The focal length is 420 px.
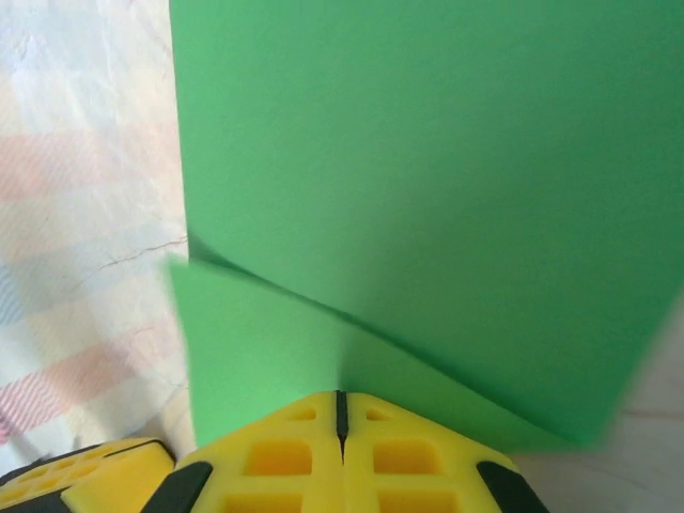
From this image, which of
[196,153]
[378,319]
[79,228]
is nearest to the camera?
[378,319]

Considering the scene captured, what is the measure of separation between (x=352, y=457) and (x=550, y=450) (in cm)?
3.3

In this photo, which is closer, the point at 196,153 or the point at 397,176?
the point at 397,176

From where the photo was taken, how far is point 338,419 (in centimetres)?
7.6

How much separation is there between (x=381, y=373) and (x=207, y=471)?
0.038 m

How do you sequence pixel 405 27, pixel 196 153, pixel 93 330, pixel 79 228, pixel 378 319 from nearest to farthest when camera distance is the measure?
pixel 405 27
pixel 378 319
pixel 196 153
pixel 79 228
pixel 93 330

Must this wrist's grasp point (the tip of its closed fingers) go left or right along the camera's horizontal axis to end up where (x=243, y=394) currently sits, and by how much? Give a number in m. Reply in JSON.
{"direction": "left", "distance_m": 0.030}

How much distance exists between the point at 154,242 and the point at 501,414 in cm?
11.0

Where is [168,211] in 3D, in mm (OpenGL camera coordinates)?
(-49, 14, -121)

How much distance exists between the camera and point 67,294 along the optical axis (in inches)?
8.23

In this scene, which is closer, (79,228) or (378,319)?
(378,319)

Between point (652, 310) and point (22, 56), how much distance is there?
199mm

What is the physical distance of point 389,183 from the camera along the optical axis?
71mm

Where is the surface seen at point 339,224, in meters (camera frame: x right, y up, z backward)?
(0.000, 0.006, -0.081)

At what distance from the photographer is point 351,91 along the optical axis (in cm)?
7.0

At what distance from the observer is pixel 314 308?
0.092 m

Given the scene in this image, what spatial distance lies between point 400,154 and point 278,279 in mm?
44

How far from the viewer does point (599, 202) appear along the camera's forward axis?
53 mm

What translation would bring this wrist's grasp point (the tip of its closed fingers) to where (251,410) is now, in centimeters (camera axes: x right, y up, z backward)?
(-2.7, -1.1, -3.3)

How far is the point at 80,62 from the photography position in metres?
0.125

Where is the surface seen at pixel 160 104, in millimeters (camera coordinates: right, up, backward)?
(-45, 39, -106)

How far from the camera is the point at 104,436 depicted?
0.254 meters

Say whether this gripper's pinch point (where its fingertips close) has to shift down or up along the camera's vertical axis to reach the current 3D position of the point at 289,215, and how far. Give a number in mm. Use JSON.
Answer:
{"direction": "up", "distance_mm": 44}

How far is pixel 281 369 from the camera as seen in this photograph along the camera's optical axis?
4.29 inches

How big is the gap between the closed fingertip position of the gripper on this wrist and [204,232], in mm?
59

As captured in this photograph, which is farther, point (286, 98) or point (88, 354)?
point (88, 354)

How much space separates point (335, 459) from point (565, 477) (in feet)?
0.125
